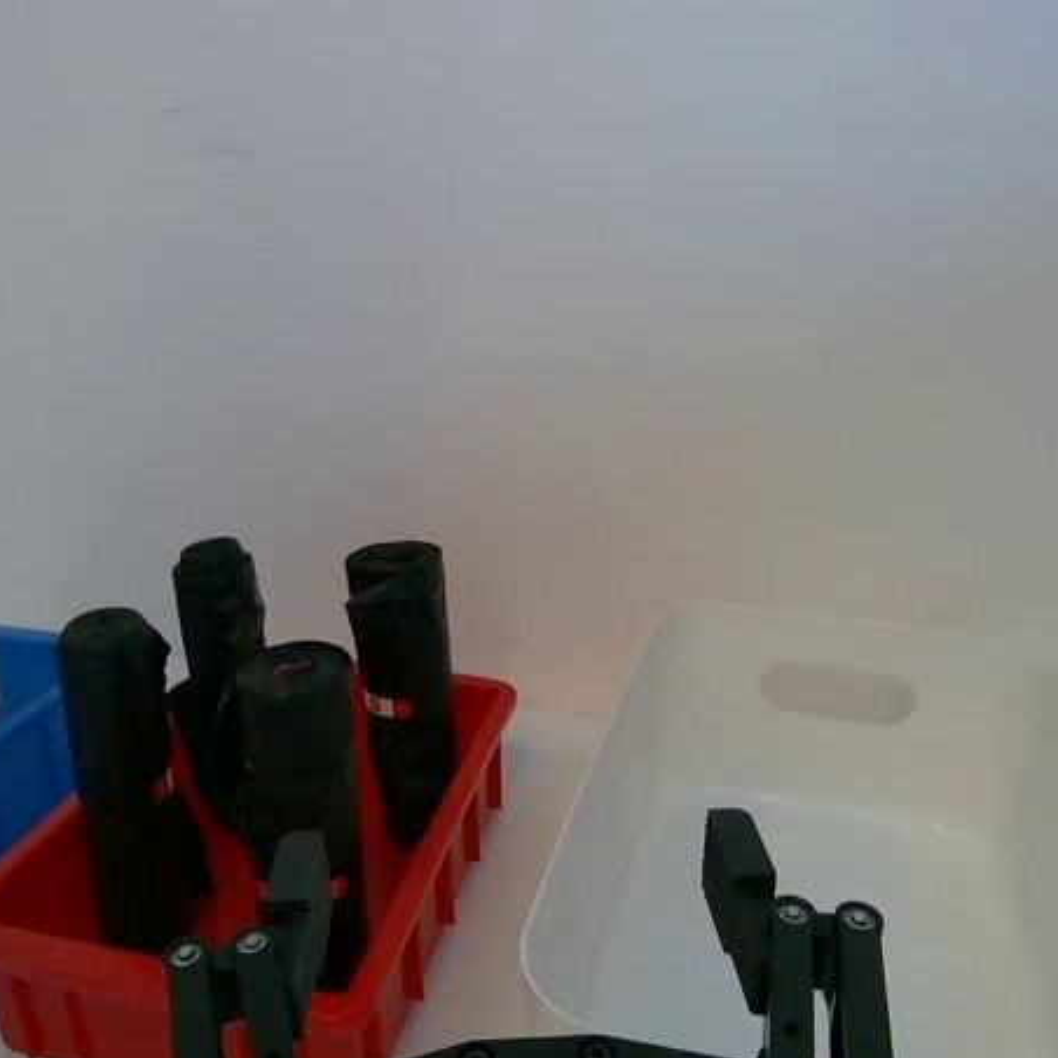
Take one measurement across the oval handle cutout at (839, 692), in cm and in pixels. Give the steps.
Real span ≈ 7.9 cm
Endpoints: (760, 679), (915, 705)
Span in pixels = sqrt((915 - 760)^2 + (705 - 679)^2) = 157 px
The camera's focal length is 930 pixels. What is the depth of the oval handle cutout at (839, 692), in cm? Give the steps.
Distance from the camera = focal length * real span / span in pixels = 930 * 7.9 / 157 = 46.8 cm
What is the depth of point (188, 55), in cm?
52.5
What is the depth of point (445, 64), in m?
0.488
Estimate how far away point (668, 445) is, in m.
0.532
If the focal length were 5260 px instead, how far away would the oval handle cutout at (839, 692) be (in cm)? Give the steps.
Distance from the camera = focal length * real span / span in pixels = 5260 * 7.9 / 157 = 264.7 cm
